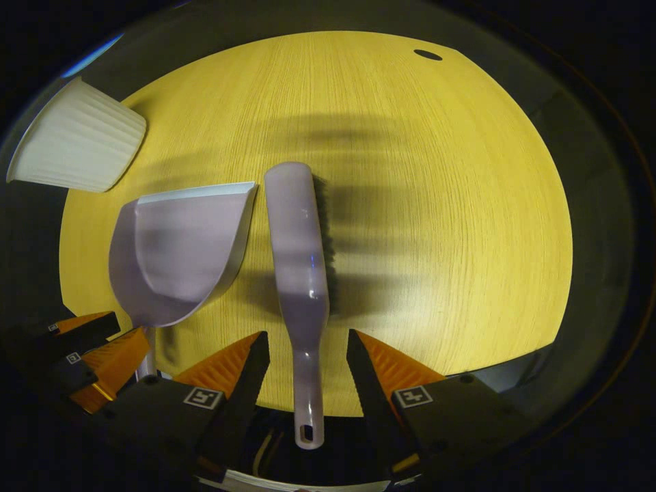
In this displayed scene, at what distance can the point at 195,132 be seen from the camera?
0.210 metres

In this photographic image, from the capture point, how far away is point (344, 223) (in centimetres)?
18.9

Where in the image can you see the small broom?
(298, 260)

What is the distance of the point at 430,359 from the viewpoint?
0.575 ft

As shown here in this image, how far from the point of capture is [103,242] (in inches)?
8.91

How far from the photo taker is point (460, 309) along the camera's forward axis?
0.174m

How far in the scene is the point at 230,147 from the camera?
202 millimetres

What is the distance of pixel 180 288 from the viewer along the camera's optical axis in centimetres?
19.6

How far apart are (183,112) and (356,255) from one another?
32.5 centimetres

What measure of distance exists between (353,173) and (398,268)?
3.91 inches

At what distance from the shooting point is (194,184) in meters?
0.203

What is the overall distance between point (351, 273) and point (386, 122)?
174mm

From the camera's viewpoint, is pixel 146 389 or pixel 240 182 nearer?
pixel 146 389

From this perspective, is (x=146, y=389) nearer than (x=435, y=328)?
Yes

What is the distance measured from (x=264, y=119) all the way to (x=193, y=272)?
20.2 cm

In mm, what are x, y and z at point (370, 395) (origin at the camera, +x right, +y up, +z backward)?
(23, -74, -79)

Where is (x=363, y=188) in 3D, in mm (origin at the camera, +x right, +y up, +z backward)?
(32, 56, -189)
